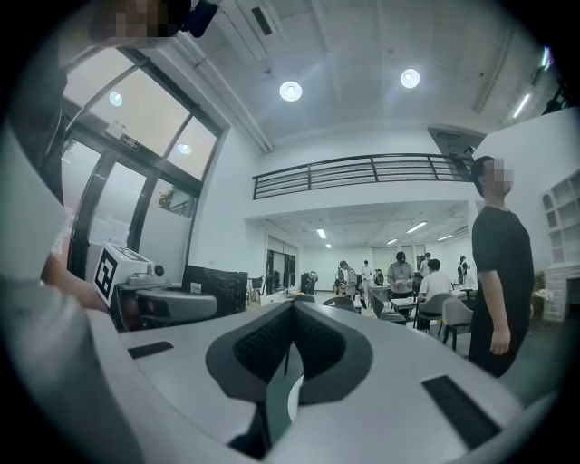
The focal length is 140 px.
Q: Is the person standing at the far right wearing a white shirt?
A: No, a dark one.
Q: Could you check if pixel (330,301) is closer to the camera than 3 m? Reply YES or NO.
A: YES
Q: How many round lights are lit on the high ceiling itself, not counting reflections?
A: There are two round lights on the high ceiling.
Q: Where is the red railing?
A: The railing is black, along the upper level.
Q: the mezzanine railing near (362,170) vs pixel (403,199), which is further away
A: The mezzanine railing near (362,170), by depth.
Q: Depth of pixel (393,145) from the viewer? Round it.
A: It's about 3.0 m away.
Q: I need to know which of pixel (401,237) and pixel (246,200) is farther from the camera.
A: Pixel (401,237), I'd say.
